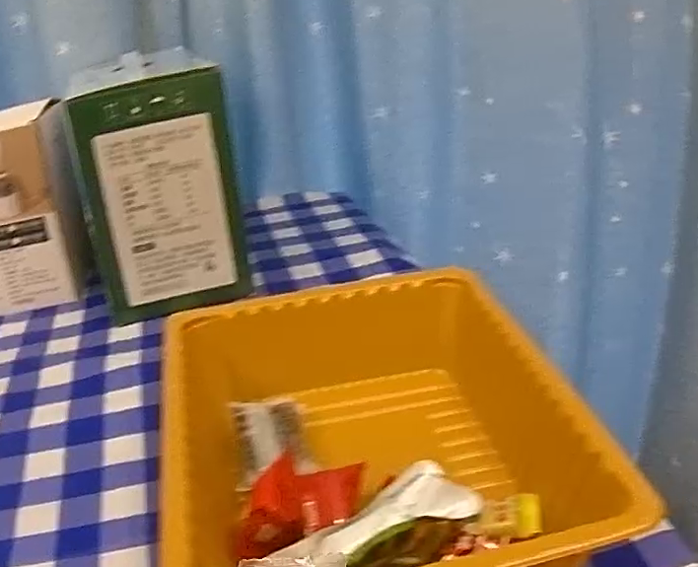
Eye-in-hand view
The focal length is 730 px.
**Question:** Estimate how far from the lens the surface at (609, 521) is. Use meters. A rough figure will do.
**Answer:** About 0.28 m from the camera.

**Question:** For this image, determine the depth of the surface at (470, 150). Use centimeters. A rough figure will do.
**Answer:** 92 cm.

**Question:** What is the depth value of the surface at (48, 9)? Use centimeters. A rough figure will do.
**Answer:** About 74 cm.

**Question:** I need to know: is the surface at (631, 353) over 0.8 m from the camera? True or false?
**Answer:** True

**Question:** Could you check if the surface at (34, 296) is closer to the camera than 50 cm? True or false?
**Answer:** False

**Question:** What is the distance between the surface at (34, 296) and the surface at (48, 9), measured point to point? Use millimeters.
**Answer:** roughly 336 mm

